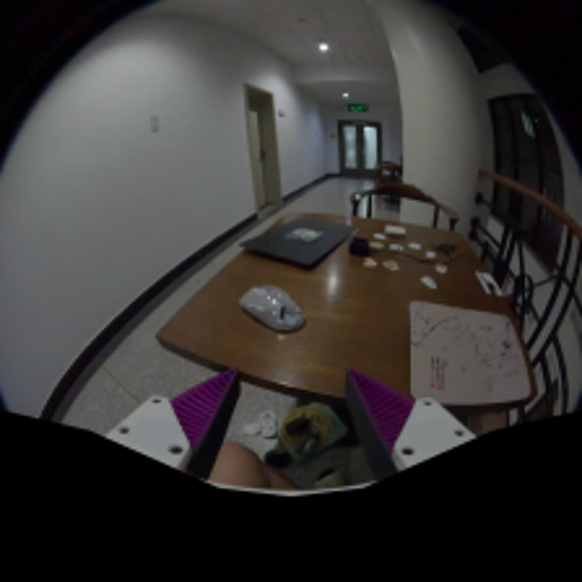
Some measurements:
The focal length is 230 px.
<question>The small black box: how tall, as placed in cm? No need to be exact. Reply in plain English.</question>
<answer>I'd say 3 centimetres.</answer>
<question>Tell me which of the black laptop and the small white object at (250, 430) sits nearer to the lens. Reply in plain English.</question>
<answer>The black laptop sits closer.</answer>
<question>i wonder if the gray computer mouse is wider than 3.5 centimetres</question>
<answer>Yes</answer>
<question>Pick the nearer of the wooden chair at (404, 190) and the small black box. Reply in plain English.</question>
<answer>The small black box is nearer the lens.</answer>
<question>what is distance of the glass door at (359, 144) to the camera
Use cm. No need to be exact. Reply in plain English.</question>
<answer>About 569 centimetres from the camera.</answer>
